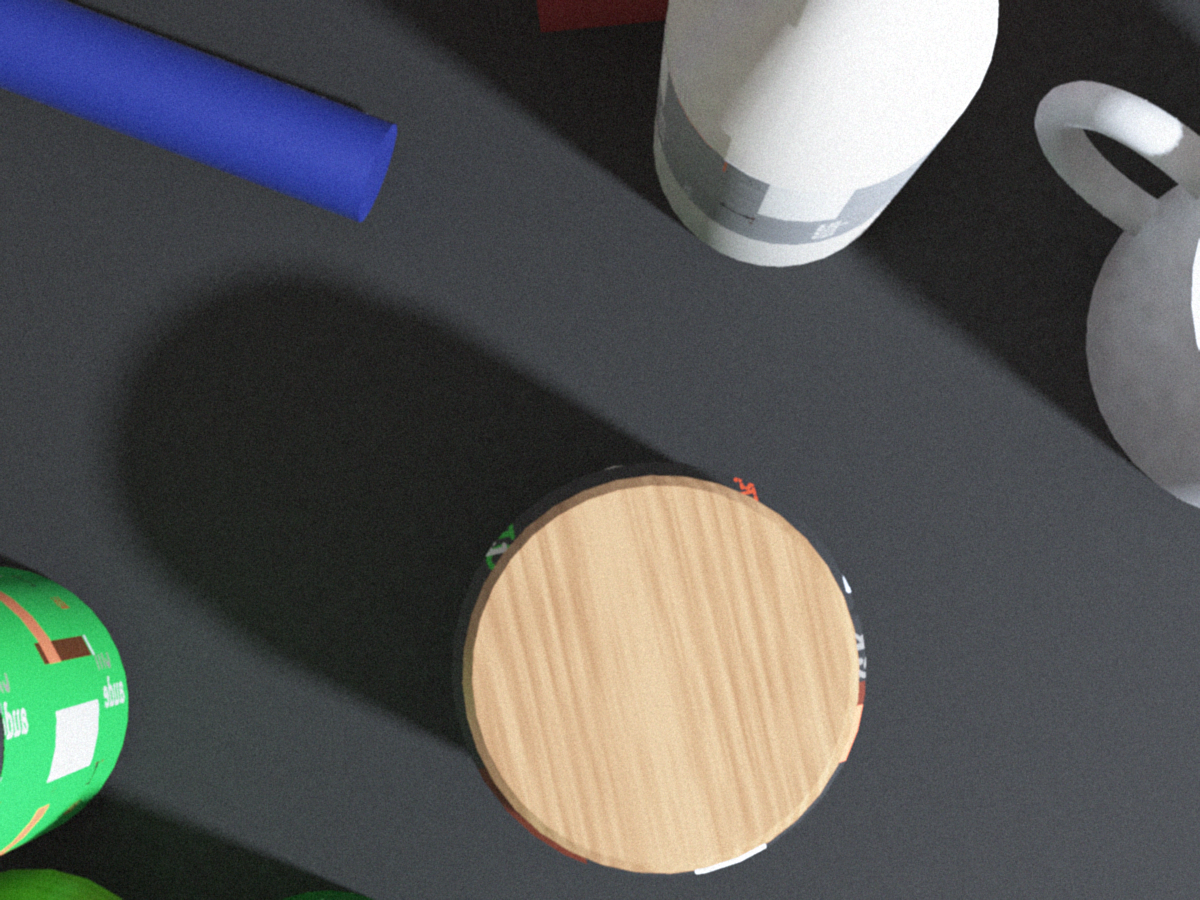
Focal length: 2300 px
The mug at (1139, 276) and the jar at (658, 669) are 5.8 inches apart.
The spot at pixel (5, 587) and the spot at pixel (565, 511) are 5.4 inches apart.
The spot at pixel (501, 529) and the spot at pixel (45, 797) are 5.1 inches apart.
